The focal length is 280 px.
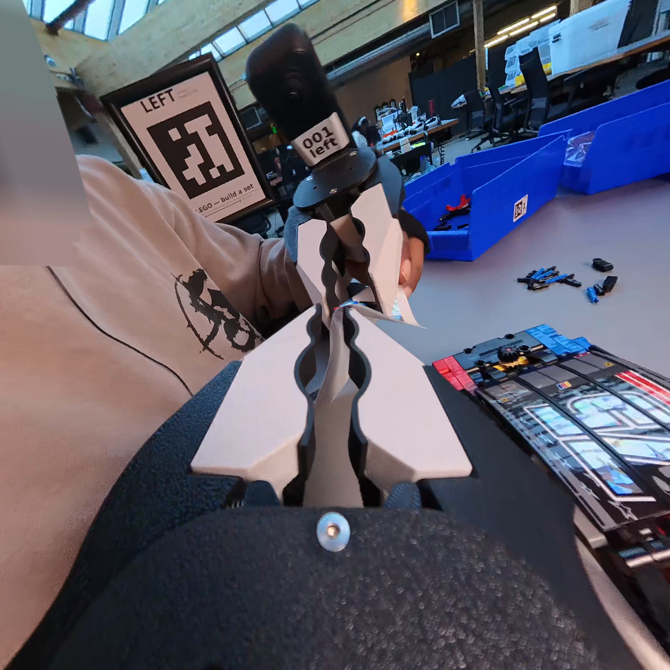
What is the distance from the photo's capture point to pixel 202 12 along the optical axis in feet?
12.619

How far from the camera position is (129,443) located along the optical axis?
0.670ft

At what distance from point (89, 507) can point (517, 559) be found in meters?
0.234

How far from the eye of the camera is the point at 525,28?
4.914 metres

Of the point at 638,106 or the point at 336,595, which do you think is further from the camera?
the point at 638,106

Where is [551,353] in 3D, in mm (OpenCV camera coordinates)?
(144, 12, 187)

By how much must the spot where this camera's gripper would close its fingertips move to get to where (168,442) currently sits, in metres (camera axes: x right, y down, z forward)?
(-0.041, 0.041, -0.084)

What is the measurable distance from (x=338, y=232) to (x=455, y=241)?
0.273m

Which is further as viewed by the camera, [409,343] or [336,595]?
[409,343]

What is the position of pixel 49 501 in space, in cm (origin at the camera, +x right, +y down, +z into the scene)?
(-16.5, 9.6, 16.3)

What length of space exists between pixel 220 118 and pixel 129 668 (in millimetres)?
836

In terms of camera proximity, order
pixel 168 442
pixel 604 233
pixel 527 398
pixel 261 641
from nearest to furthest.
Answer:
pixel 261 641
pixel 168 442
pixel 527 398
pixel 604 233

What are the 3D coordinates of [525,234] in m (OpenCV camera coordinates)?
(0.299, -0.158, 0.442)

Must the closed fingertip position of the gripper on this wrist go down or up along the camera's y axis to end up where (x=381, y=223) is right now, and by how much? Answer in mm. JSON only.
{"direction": "up", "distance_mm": 56}

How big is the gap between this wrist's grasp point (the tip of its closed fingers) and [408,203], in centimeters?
50.3

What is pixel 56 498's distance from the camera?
0.165 metres

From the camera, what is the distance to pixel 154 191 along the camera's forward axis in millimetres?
348

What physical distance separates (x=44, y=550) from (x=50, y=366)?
0.106 meters

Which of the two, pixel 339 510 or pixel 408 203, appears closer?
pixel 339 510

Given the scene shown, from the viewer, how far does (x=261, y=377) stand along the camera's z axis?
0.089 metres

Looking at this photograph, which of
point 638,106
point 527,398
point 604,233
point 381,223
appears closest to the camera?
point 527,398

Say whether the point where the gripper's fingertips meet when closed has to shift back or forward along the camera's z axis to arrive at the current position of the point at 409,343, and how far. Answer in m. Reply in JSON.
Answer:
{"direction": "forward", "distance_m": 0.172}

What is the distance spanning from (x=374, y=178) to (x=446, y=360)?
0.144m

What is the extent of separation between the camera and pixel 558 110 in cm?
249.6

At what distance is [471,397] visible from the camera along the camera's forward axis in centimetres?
16.8

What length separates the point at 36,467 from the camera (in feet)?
0.533

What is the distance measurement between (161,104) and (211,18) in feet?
17.204
